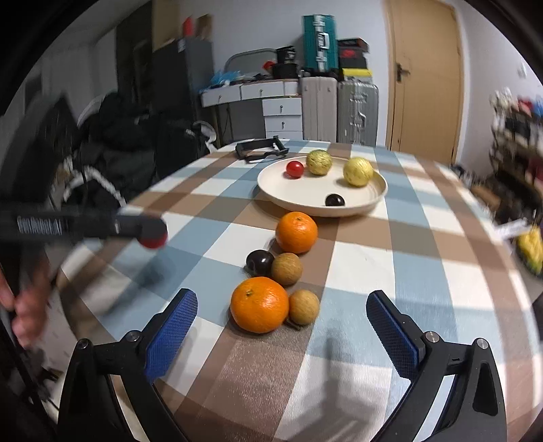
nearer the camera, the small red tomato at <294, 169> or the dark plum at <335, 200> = the dark plum
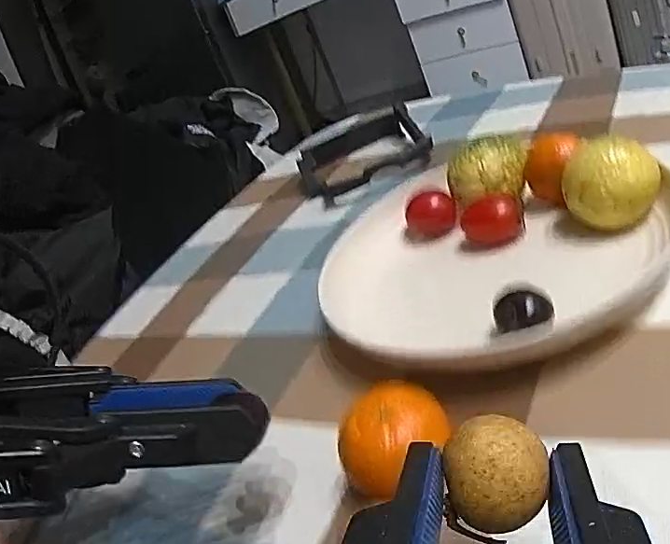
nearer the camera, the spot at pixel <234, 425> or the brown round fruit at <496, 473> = the brown round fruit at <496, 473>
